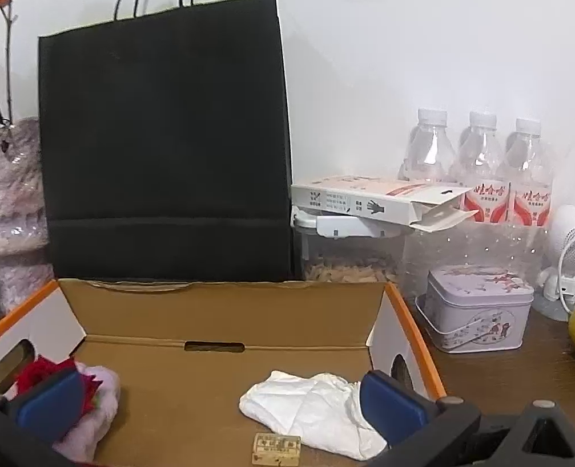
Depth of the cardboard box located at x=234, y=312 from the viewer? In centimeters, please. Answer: 38.0
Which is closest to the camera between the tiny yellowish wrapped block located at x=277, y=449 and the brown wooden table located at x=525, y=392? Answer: tiny yellowish wrapped block
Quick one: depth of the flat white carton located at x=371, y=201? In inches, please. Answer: 14.0
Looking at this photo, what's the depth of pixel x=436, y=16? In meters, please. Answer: 0.418
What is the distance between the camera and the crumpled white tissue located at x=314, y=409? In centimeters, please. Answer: 29.0
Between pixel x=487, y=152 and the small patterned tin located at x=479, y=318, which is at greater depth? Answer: pixel x=487, y=152
